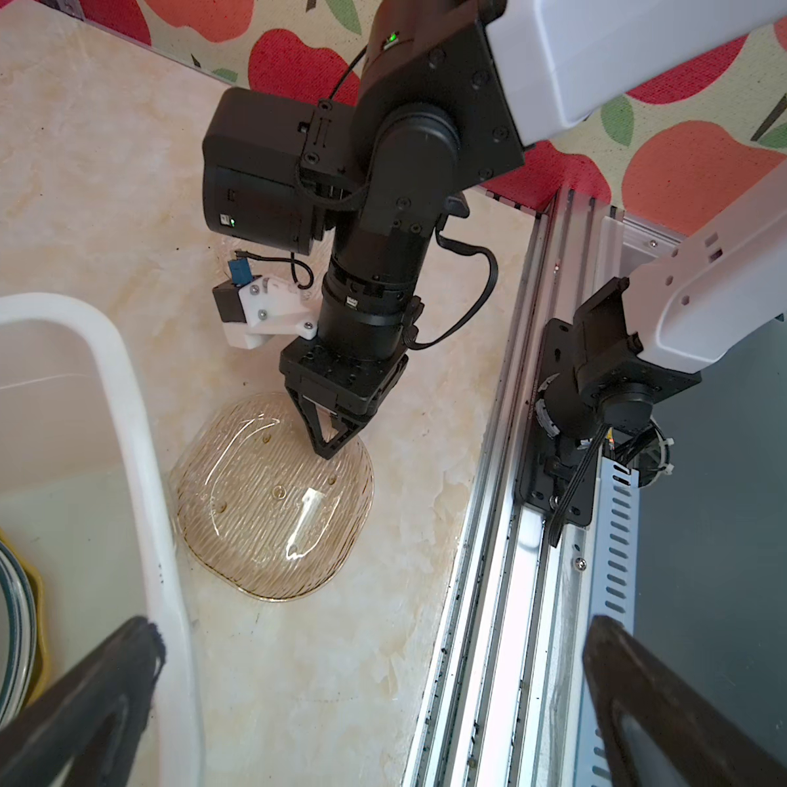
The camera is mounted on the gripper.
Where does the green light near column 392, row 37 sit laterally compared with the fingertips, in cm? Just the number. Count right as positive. 1.3
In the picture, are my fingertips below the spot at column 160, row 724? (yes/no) no
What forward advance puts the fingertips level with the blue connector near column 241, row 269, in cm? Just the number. 23.5
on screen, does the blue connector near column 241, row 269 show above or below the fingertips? above
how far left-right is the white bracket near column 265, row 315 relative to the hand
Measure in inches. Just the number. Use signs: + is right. -2.7
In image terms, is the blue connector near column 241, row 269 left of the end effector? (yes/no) yes
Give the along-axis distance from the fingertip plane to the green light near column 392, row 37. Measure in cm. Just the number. 16.6
